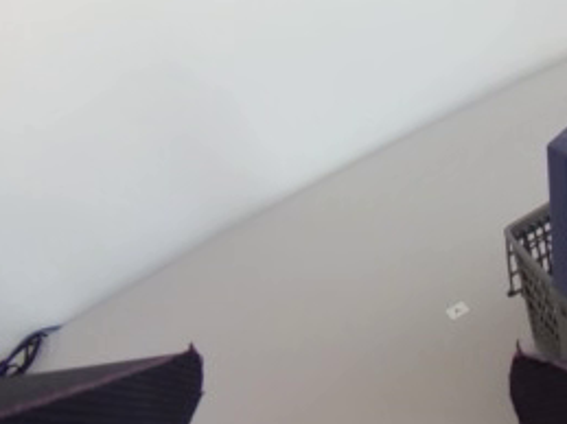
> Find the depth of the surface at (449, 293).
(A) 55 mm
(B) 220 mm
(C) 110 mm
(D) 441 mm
(D)
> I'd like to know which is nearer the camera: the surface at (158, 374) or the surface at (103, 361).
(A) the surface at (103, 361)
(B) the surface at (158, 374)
(B)
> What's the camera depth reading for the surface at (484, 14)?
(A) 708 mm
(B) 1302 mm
(A)
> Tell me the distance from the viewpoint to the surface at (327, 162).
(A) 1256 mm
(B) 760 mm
(B)
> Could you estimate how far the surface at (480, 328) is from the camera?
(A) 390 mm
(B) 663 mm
(A)
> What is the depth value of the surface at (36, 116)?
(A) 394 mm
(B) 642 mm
(B)
